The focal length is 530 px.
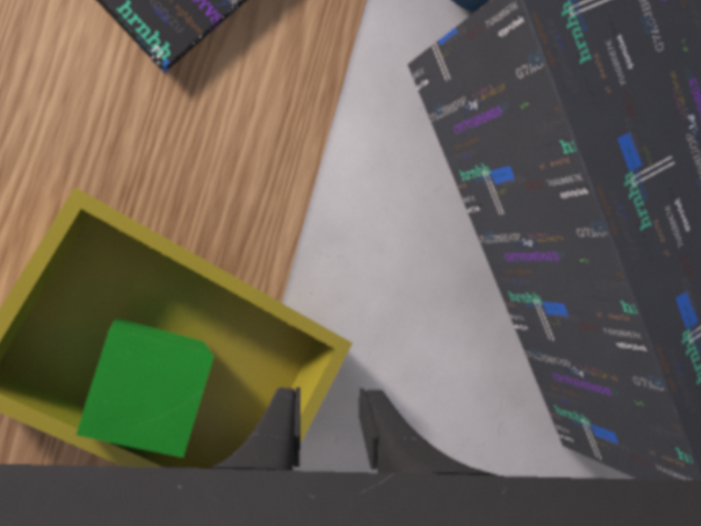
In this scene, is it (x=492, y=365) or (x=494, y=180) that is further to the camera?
(x=492, y=365)

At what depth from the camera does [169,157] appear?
0.24m

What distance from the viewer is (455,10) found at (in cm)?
29.6

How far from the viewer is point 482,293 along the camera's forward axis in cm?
30.3

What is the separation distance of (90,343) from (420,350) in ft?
0.55

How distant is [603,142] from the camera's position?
0.22m

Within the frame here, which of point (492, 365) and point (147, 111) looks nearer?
point (147, 111)

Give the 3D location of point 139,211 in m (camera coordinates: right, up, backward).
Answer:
(-0.098, 0.024, -0.235)

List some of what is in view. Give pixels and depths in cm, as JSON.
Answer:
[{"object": "tray", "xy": [152, 298], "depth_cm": 23.4}, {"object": "block", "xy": [146, 389], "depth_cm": 19.5}, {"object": "box", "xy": [646, 206], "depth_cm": 22.9}]

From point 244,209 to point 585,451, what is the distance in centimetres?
22.7

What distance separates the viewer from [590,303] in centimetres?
24.9

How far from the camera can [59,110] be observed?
223mm

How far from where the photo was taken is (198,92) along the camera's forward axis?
9.65 inches

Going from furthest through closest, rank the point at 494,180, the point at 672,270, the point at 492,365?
1. the point at 492,365
2. the point at 494,180
3. the point at 672,270

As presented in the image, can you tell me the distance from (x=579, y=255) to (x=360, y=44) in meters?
0.15

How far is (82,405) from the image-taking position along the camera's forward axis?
22.3cm

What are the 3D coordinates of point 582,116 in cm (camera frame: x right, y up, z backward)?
(8.9, 5.7, -21.7)

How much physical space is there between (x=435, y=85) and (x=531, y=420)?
19.5 cm
